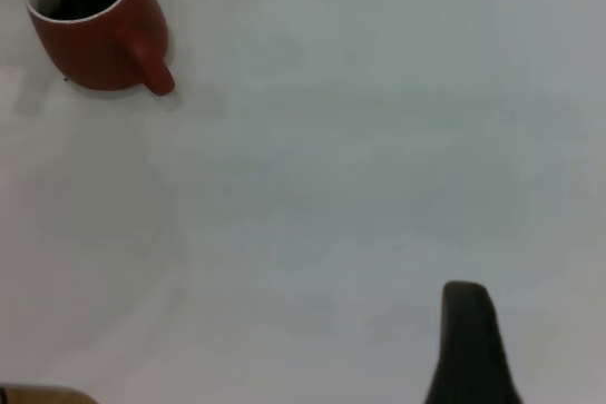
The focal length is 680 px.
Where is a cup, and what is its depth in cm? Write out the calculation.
Position in the image: (109, 50)
Edge pixels: (49, 55), (157, 1)
Apparent size = sqrt((157 - 49)^2 + (55 - 1)^2) = 121 px
Actual size ≈ 8.5 cm
Depth = focal length * actual size / apparent size = 680 * 8.5 / 121 = 47.8 cm
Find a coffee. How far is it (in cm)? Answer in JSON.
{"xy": [80, 2], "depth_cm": 49.0}
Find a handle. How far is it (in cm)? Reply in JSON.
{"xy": [157, 78], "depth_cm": 50.5}
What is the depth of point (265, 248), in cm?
49.1
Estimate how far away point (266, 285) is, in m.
0.478
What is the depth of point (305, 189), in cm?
51.4
